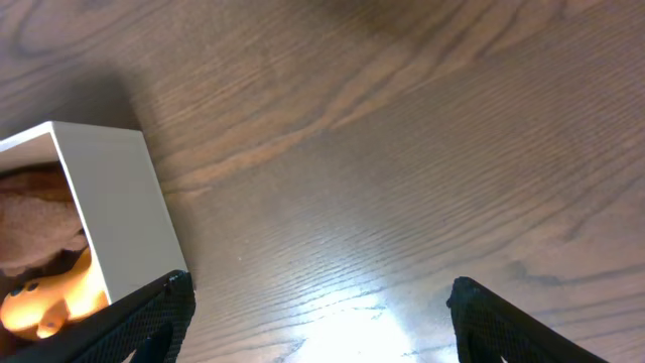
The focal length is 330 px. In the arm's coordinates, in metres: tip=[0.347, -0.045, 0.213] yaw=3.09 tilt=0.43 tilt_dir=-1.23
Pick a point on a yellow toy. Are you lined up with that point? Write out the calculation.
Yellow toy: at (58, 298)
Spot straight below the gripper: (360, 209)
Gap right in the picture ≈ -0.275 m
Gap up in the picture ≈ -0.085 m
Picture right, in the arm's axes = (cos(yaw), sin(yaw)) = (cos(3.09), sin(3.09)) = (-0.999, 0.052)
Picture up, in the arm's axes = (-sin(yaw), cos(yaw)) = (-0.052, -0.999)
Move = gap right · picture right + gap up · picture up = -0.275 · (-0.999, 0.052) + (-0.085) · (-0.052, -0.999) = (0.279, 0.071) m
Target = tip + move = (0.347, -0.045) + (0.279, 0.071) = (0.626, 0.026) m
Length of the move = √(0.279² + 0.071²) = 0.288 m
Lined up (within 0.02 m)? 0.288 ≥ 0.02, so no
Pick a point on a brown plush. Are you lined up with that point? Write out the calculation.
Brown plush: at (41, 227)
Spot straight below the gripper: (360, 209)
Gap right in the picture ≈ -0.295 m
Gap up in the picture ≈ -0.018 m
Picture right, in the arm's axes = (cos(yaw), sin(yaw)) = (cos(3.09), sin(3.09)) = (-0.999, 0.052)
Picture up, in the arm's axes = (-sin(yaw), cos(yaw)) = (-0.052, -0.999)
Move = gap right · picture right + gap up · picture up = -0.295 · (-0.999, 0.052) + (-0.018) · (-0.052, -0.999) = (0.296, 0.003) m
Target = tip + move = (0.347, -0.045) + (0.296, 0.003) = (0.643, -0.042) m
Length of the move = √(0.296² + 0.003²) = 0.296 m
Lined up (within 0.02 m)? 0.296 ≥ 0.02, so no
